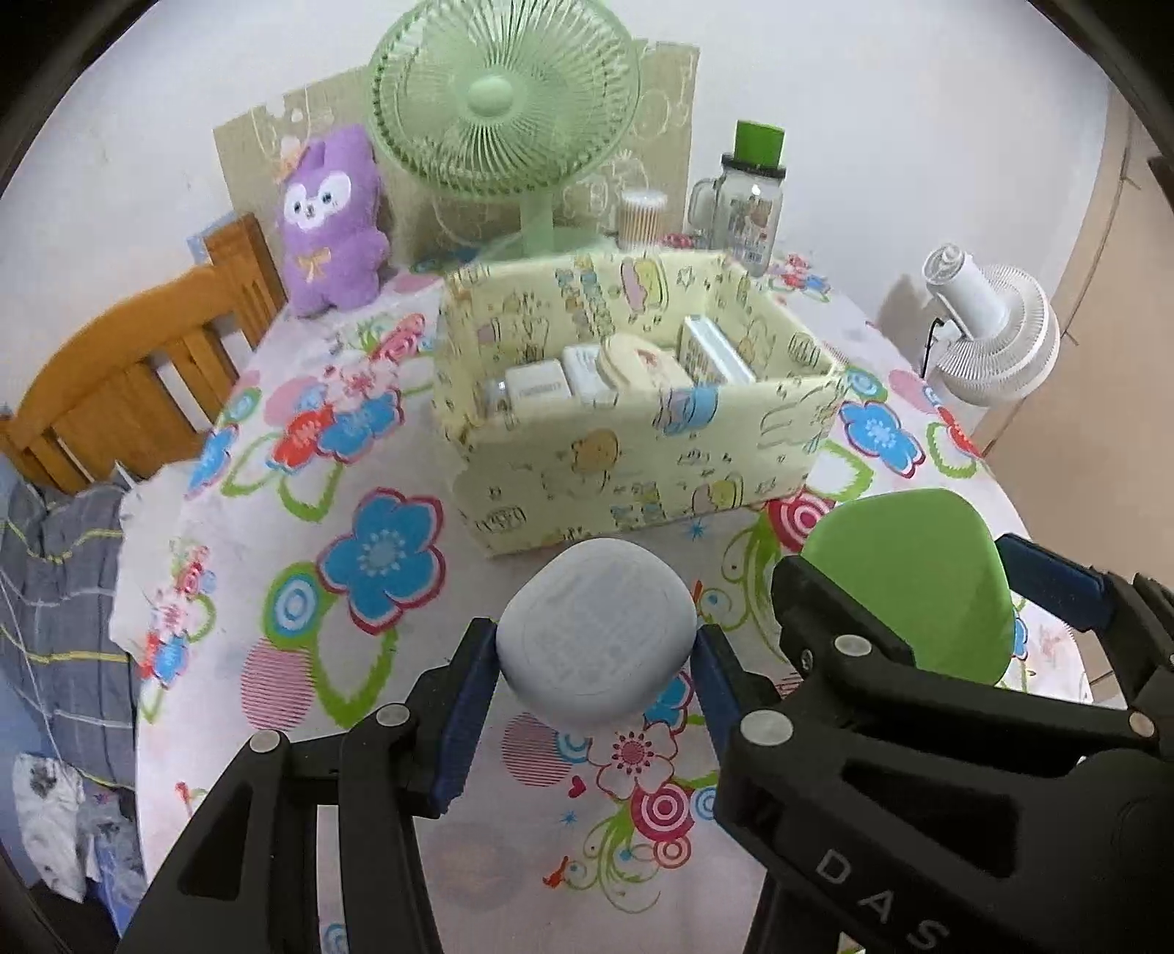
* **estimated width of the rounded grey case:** 5cm
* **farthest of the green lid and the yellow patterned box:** the green lid
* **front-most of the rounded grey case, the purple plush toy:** the rounded grey case
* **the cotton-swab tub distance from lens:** 43cm
